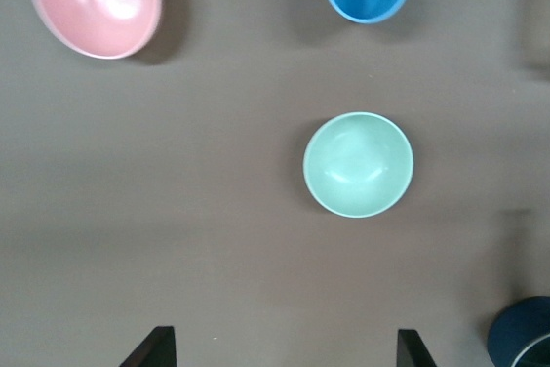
Does the green bowl @ (358, 158) have a width above 6.7 cm?
1. Yes
2. No
-> 1
To be centred horizontally in the shot, must the green bowl @ (358, 158) move to the right or to the left?
1. left
2. right
-> 1
